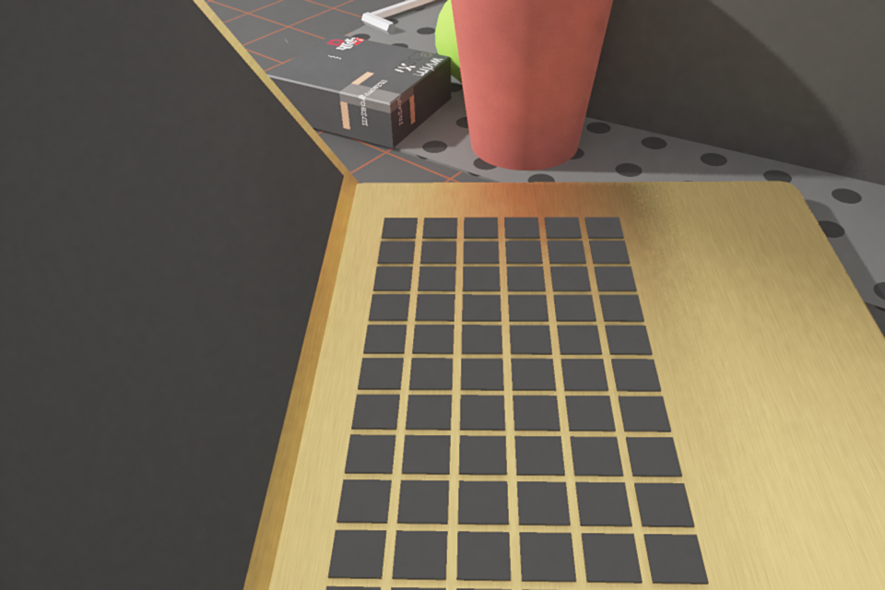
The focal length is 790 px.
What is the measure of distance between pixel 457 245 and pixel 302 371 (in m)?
0.103

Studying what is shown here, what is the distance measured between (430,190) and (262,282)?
128 mm

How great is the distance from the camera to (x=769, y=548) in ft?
0.778

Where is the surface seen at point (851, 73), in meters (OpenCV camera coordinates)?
(0.201, -0.109, 0.387)

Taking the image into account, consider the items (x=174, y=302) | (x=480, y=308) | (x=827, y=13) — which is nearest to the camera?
(x=174, y=302)

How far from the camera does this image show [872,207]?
15.54 inches

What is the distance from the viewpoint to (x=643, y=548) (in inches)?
9.38

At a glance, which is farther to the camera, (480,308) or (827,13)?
(827,13)

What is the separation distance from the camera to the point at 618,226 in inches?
14.40

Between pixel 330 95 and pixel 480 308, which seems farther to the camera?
pixel 330 95

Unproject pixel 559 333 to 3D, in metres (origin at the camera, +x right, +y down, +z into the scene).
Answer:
(0.046, 0.015, 0.311)

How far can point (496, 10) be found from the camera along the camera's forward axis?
368mm

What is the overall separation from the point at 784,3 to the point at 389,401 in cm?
27.8

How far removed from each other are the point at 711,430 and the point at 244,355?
162 millimetres

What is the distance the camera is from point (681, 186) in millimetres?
392

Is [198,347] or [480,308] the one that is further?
[480,308]

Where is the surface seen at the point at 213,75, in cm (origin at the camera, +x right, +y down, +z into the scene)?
(-9.5, -9.1, 32.6)

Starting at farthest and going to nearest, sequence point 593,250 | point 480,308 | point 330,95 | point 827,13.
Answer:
point 330,95, point 827,13, point 593,250, point 480,308

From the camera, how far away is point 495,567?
0.767 feet

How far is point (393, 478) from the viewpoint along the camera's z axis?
0.260 m

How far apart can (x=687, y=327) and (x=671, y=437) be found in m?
0.059

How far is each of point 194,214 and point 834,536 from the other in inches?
9.15

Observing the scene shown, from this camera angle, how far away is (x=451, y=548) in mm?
240
